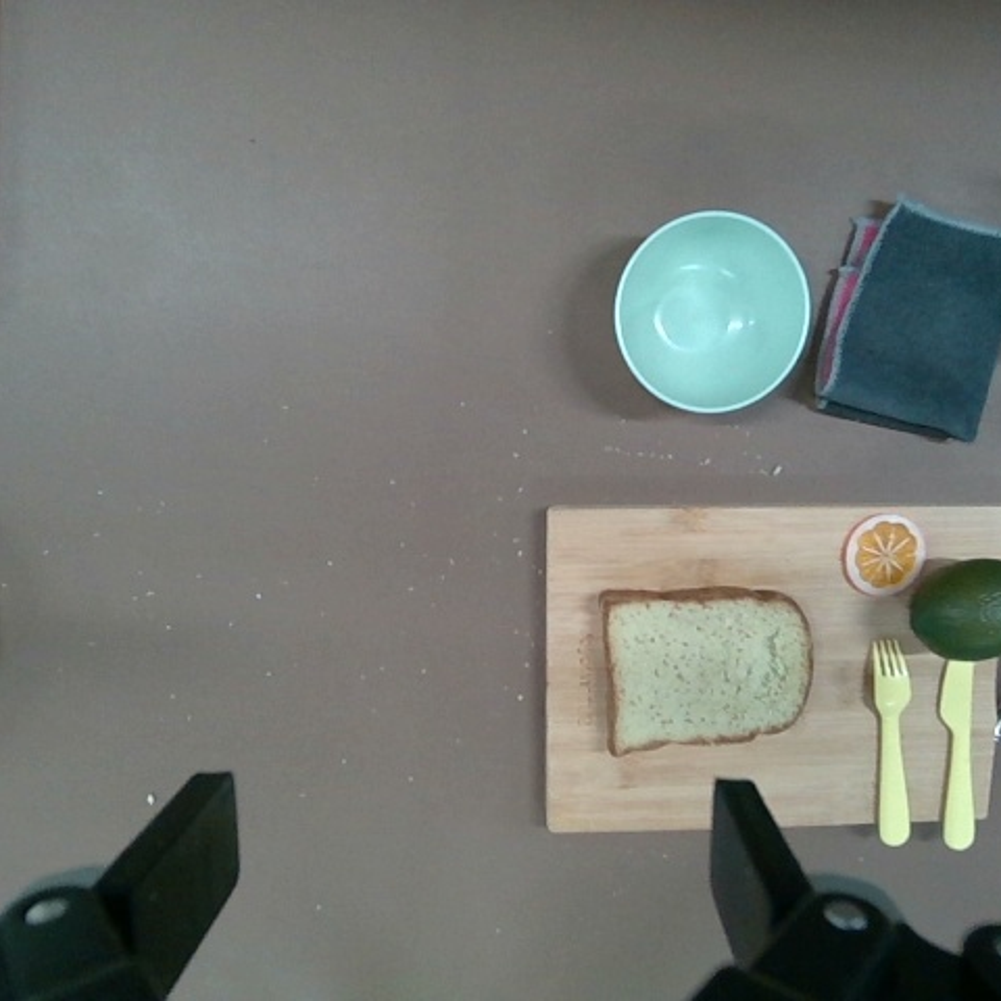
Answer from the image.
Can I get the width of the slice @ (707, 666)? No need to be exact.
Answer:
6in
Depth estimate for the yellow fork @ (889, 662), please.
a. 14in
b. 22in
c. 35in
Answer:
b
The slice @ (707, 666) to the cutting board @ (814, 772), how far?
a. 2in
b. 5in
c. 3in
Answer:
b
